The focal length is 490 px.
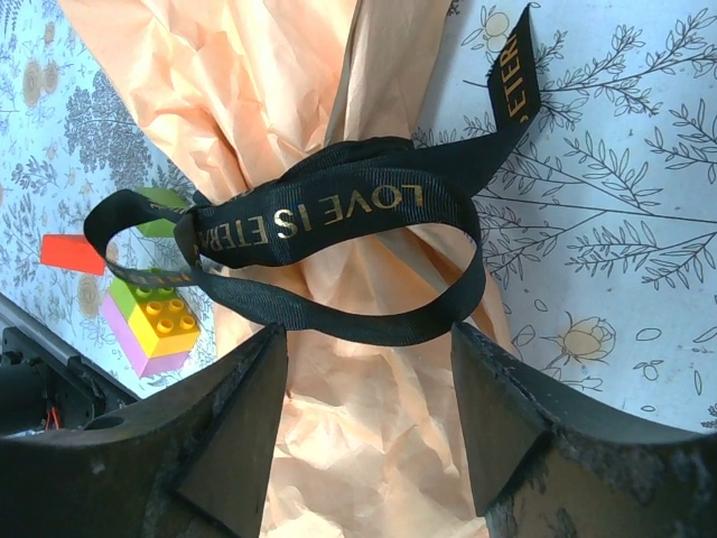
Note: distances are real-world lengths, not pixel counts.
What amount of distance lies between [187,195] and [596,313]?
263 mm

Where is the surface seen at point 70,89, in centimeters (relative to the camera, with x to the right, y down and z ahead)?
(-24.9, -15.5, 42.3)

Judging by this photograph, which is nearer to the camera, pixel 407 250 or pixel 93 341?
pixel 407 250

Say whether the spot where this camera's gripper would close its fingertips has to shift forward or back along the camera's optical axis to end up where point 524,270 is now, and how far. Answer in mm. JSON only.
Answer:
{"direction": "forward", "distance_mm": 48}

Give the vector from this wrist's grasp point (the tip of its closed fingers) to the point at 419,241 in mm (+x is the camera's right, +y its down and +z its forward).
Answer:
(18, -30, 21)

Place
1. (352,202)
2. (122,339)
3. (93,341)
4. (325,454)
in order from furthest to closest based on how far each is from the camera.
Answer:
(93,341), (122,339), (325,454), (352,202)

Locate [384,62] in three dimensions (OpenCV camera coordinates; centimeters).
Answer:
(0.9, -7.2, 16.8)

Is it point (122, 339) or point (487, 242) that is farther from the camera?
point (122, 339)

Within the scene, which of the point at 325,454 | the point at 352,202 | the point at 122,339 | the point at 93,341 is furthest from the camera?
the point at 93,341

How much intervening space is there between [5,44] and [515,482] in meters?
0.63

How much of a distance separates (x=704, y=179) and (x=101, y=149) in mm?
408

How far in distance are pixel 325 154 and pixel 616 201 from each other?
108 mm

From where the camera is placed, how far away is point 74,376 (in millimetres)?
436

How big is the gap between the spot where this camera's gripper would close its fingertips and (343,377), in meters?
0.05

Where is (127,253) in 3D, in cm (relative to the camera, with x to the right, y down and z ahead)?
(-17.9, -1.2, 37.9)

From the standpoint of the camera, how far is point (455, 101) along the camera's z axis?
0.698 ft

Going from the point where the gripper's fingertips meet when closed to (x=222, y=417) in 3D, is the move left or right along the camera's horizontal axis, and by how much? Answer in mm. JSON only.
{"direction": "left", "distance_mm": 28}

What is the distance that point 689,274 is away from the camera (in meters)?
0.16

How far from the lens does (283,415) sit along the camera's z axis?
19.6 cm

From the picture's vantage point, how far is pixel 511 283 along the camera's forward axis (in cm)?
20.1

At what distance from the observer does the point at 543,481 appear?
7.0 centimetres

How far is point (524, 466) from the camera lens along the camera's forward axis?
0.08m

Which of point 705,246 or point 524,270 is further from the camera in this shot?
point 524,270

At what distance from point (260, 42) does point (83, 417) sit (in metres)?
0.38

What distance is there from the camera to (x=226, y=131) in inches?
7.90

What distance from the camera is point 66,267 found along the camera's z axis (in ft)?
1.30
